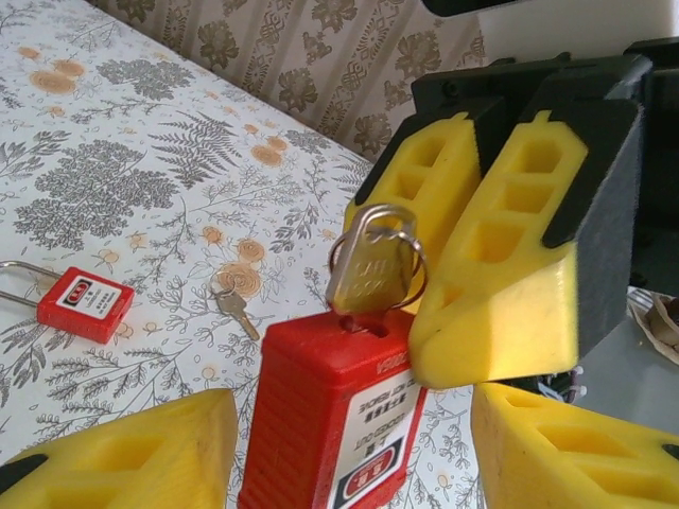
Prompt: First claim: the small loose key at x=236, y=310 is not nearer the camera than the red plastic block padlock at x=329, y=435. Second claim: the red plastic block padlock at x=329, y=435 is not nearer the camera than the small loose key at x=236, y=310. Which is accurate, the second claim or the first claim?
Response: the first claim

Prompt: For an observer way out past the red plastic block padlock at x=329, y=435 and the small loose key at x=236, y=310, facing the camera, which would be the background object, the red plastic block padlock at x=329, y=435 or the small loose key at x=236, y=310?
Response: the red plastic block padlock

